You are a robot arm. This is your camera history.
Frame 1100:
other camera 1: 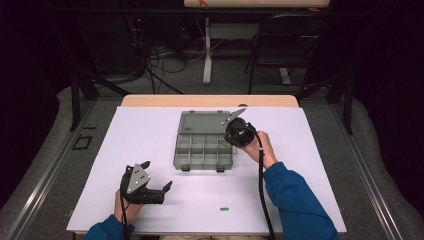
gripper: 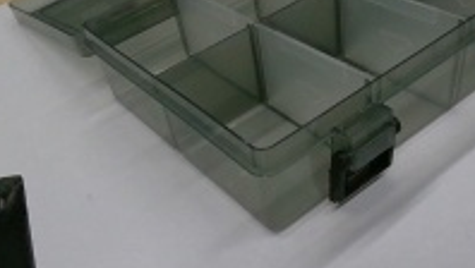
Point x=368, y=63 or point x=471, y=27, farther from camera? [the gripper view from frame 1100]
Point x=368, y=63
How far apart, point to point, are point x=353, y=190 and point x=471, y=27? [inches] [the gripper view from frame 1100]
2.9 inches
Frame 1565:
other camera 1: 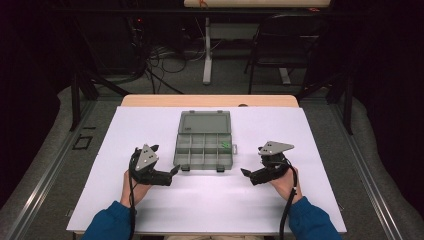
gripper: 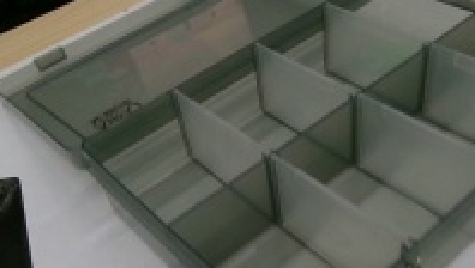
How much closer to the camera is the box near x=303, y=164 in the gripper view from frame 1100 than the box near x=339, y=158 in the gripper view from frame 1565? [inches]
2.3 inches
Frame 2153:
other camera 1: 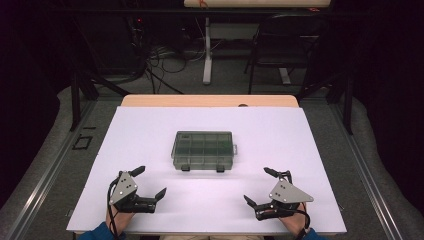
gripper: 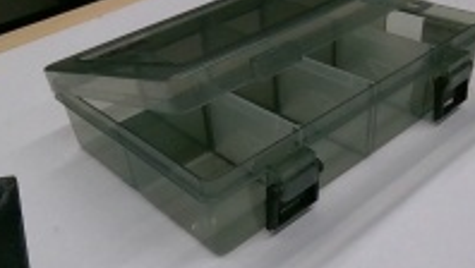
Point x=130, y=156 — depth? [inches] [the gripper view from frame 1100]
9.0 inches
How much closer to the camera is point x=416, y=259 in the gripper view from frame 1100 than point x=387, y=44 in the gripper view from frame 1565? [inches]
3.5 inches
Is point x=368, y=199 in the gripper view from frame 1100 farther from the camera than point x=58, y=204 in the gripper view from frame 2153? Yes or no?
No
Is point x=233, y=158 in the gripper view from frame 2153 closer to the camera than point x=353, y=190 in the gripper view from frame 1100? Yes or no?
No
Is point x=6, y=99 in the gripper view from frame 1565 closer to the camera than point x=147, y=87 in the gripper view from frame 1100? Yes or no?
No
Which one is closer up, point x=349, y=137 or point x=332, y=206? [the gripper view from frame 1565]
Point x=332, y=206
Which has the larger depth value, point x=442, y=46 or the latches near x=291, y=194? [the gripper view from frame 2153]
Point x=442, y=46
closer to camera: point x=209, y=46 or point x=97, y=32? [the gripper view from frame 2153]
Point x=209, y=46
